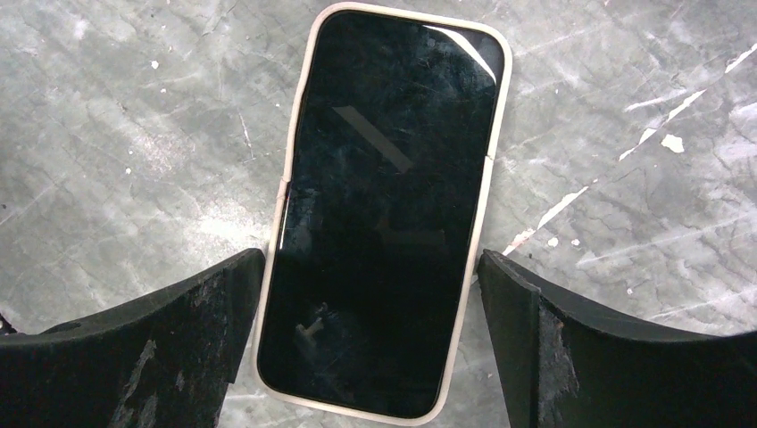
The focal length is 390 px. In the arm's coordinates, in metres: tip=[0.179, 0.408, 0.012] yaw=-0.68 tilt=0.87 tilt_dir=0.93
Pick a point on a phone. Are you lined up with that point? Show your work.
Phone: at (385, 215)
Where the gripper would land if lowered vertically: (370, 260)
Offset right in the picture ≈ 0.005 m
Offset up in the picture ≈ 0.017 m
Picture right, in the arm's axes = (cos(yaw), sin(yaw)) = (cos(-0.68), sin(-0.68)) = (0.778, -0.629)
Picture up, in the arm's axes = (-sin(yaw), cos(yaw)) = (0.629, 0.778)
Move = offset right × picture right + offset up × picture up = 0.005 × (0.778, -0.629) + 0.017 × (0.629, 0.778) = (0.015, 0.010) m
Target = tip + move = (0.179, 0.408) + (0.015, 0.010) = (0.194, 0.418) m
Distance to move = √(0.015² + 0.010²) = 0.018 m
Lined up (within 0.02 m)? 0.018 < 0.02, so yes
